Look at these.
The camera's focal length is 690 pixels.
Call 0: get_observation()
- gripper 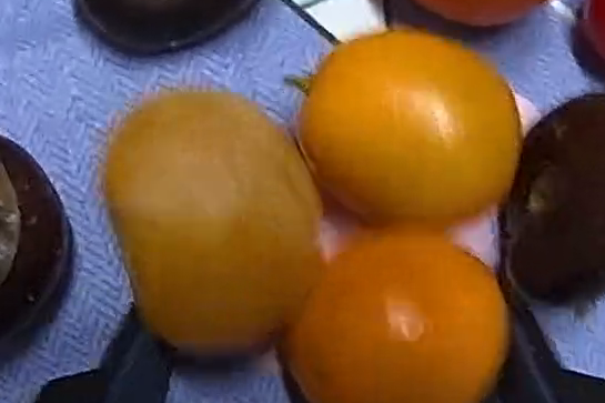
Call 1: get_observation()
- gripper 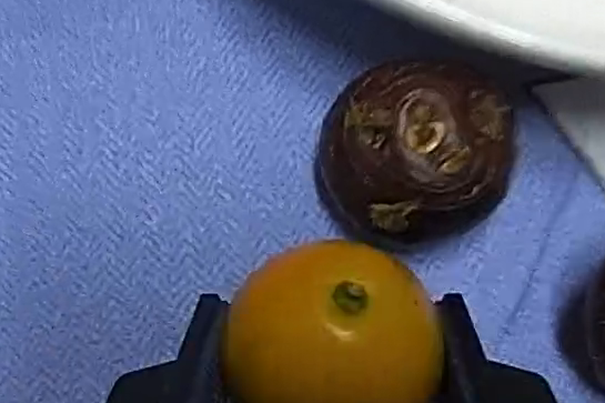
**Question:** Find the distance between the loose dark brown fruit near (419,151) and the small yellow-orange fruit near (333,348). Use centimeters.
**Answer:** 5.1 cm

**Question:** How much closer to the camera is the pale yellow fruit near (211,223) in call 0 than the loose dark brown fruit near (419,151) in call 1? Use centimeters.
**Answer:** 3.9 cm

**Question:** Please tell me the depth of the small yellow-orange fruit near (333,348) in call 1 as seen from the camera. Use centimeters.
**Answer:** 9.2 cm

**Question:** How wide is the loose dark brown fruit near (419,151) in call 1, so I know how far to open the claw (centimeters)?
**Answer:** 4.0 cm

